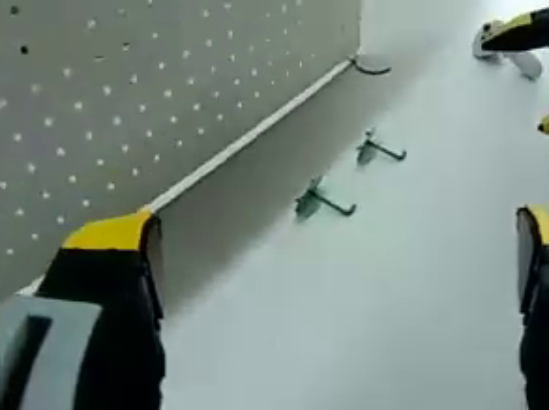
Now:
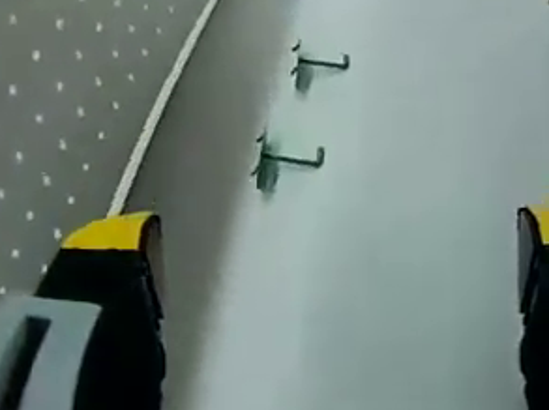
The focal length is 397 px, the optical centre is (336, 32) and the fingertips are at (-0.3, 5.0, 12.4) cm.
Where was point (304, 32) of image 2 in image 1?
[381, 124]
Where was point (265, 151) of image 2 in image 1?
[313, 190]
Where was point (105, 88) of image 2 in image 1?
[198, 115]
